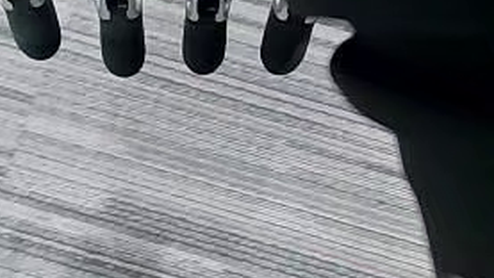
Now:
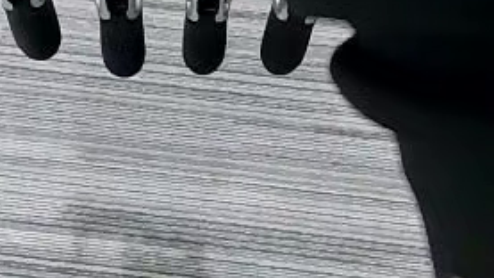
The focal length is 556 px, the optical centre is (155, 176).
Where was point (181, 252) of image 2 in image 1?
[218, 264]
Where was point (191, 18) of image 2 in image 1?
on the gripper
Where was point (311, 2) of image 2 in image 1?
on the gripper
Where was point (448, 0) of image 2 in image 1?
on the gripper
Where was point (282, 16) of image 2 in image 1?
on the gripper
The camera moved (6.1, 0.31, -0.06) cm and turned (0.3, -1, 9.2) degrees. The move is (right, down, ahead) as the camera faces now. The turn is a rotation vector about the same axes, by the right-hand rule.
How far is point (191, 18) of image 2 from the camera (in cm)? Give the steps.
Same point in image 1: it moves with the camera, so can't triangulate
Depth by eye ≈ 18.3 cm
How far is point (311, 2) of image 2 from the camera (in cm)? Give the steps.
Same point in image 1: it moves with the camera, so can't triangulate
Depth by eye ≈ 6.8 cm
